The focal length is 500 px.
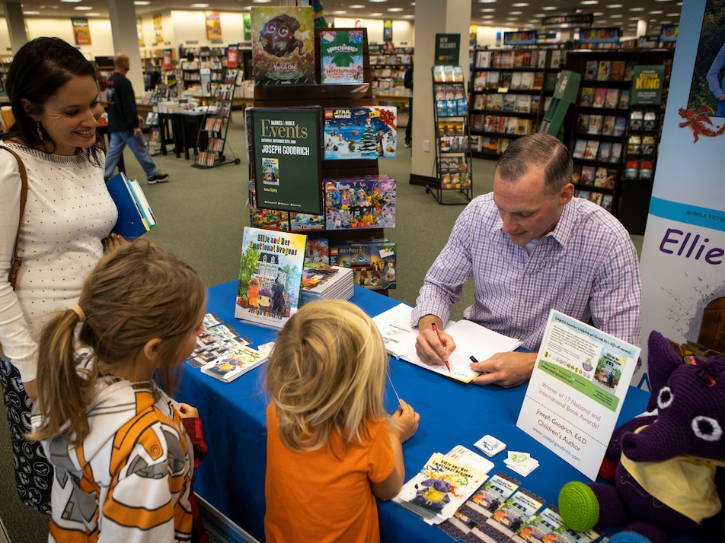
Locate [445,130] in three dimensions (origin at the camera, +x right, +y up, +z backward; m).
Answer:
(1.08, 1.86, -6.66)

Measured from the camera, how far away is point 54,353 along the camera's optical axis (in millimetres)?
955

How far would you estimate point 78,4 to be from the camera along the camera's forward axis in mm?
15106

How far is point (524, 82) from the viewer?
8.92 m

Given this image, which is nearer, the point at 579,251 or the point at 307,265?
the point at 579,251

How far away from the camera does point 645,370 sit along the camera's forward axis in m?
2.56

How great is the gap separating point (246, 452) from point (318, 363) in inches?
24.7

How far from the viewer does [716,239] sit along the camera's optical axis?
93.2 inches

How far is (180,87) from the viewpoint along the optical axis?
11.4 m

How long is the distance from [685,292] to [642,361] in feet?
1.41

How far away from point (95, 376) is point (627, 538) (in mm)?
1030

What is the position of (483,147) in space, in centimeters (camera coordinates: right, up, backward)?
(236, 244, -995)

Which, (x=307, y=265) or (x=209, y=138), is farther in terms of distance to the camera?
(x=209, y=138)

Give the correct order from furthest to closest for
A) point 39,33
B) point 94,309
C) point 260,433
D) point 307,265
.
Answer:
point 39,33, point 307,265, point 260,433, point 94,309

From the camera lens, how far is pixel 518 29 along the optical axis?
2582 centimetres

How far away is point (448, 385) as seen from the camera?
150cm

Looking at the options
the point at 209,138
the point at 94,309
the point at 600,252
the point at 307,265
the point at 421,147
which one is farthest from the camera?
the point at 209,138

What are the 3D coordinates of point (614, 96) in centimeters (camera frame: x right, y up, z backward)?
(304, 212, -617)

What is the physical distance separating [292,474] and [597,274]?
1.18 m

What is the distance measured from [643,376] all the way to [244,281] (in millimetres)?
1915

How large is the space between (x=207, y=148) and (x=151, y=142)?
153 centimetres

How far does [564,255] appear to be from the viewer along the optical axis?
5.56 feet

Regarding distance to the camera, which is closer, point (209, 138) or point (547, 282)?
point (547, 282)
